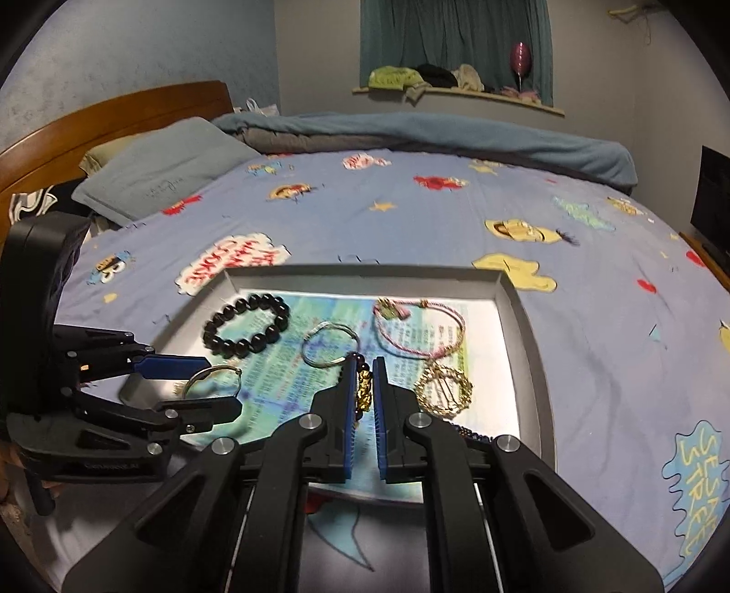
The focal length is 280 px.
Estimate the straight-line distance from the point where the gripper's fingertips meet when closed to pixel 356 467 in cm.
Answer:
6.4

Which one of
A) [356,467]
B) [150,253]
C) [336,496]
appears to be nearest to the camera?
[336,496]

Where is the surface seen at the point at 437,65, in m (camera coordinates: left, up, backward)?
(-0.668, 2.045, -1.754)

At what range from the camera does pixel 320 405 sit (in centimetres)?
8.7

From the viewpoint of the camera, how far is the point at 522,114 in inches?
57.47

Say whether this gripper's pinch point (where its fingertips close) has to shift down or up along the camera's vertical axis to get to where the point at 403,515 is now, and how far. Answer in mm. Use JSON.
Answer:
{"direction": "down", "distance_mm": 79}

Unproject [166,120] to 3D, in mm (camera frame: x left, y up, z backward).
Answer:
(972, 891, -930)

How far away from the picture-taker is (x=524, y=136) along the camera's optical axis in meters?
0.755

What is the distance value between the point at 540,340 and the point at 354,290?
17.8 centimetres

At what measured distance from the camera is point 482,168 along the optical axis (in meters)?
0.718

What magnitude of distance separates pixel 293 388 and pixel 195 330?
5.19 inches

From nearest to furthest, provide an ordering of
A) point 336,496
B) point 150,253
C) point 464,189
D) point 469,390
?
point 336,496 < point 469,390 < point 150,253 < point 464,189

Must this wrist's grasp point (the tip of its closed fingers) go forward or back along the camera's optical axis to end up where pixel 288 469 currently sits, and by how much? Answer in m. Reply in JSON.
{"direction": "back", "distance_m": 0.074}

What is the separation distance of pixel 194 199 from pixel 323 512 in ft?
2.427

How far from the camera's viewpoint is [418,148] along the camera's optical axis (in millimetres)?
907

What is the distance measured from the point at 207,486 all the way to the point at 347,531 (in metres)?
0.108

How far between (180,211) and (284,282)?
49.1 cm

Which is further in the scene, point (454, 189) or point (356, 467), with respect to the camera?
point (454, 189)

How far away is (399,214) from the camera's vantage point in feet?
1.456

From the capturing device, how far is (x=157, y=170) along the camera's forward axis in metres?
0.651

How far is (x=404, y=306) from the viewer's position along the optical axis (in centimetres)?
25.2

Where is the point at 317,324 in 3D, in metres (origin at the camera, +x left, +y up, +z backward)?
(0.039, -0.022, -0.247)

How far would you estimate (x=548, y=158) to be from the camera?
725mm

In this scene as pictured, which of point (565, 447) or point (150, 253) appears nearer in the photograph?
point (565, 447)

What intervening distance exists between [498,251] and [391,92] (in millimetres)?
1996

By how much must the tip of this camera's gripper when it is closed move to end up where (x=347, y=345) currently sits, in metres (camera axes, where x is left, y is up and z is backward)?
(0.012, -0.001, -0.095)
